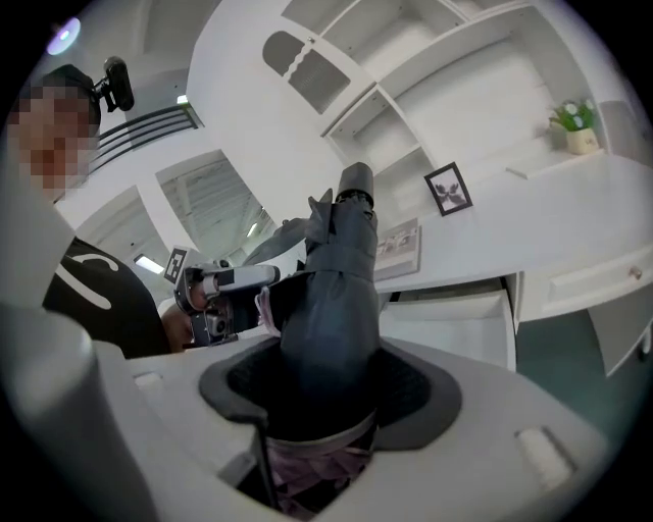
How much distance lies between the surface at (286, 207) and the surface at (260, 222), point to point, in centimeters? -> 376.1 centimeters
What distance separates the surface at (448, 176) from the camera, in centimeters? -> 38.7 centimeters
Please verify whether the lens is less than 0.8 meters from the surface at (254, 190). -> no
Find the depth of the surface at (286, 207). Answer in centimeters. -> 136.2 centimeters
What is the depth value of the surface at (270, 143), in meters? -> 1.013 meters
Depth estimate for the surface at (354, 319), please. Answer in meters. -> 0.082 meters
